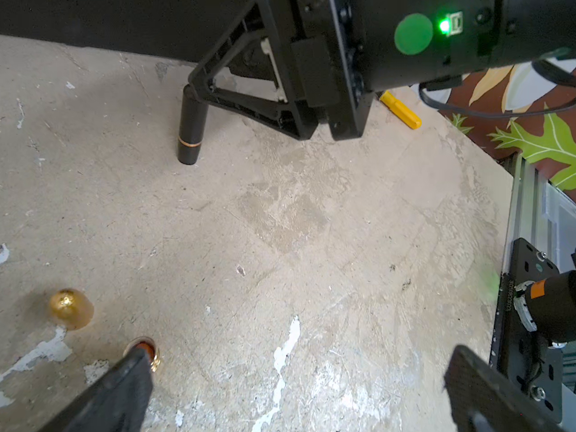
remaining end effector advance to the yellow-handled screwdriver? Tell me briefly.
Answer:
Approximately 40.4 cm.
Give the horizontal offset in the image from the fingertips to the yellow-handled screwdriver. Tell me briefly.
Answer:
14.4 cm to the right, approximately.
